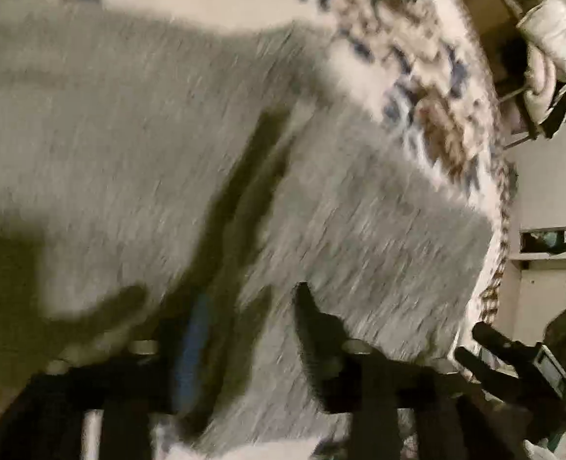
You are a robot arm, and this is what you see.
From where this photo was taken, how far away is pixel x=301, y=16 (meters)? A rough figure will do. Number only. 0.23
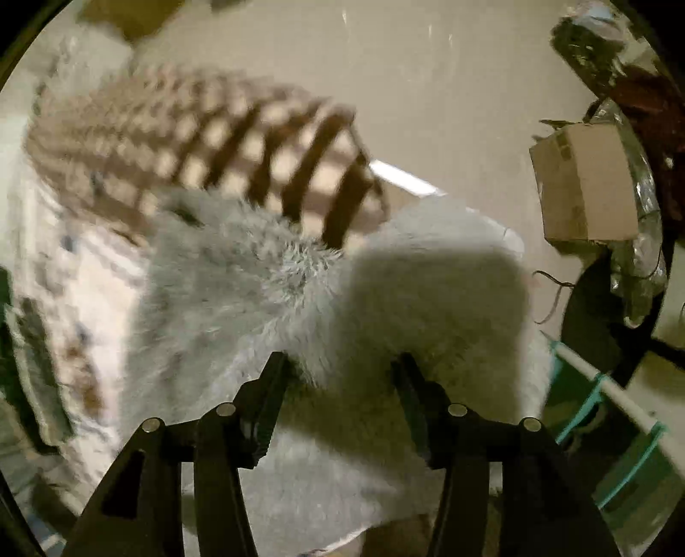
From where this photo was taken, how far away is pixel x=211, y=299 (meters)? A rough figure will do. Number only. 0.12
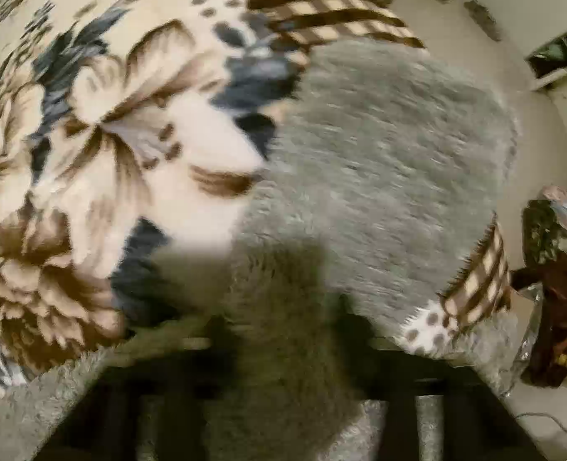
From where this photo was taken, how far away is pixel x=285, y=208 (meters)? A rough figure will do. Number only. 0.11
